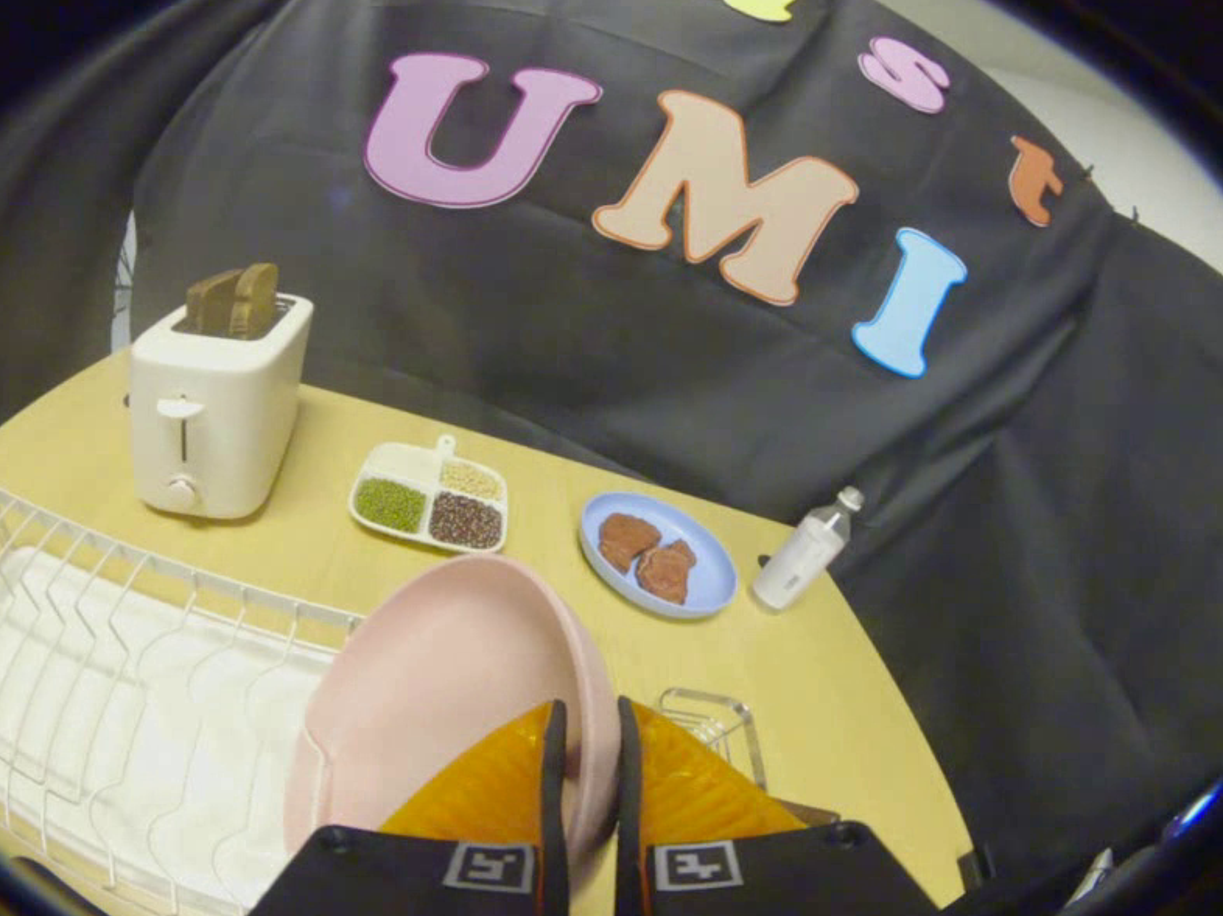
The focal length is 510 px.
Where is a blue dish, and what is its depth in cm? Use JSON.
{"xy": [710, 582], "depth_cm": 56.3}
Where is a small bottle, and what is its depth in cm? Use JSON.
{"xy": [820, 535], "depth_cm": 53.2}
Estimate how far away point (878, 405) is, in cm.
77.0
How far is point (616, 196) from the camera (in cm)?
57.4
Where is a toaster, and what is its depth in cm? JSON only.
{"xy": [212, 392], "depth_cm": 28.8}
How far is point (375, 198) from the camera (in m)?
0.534
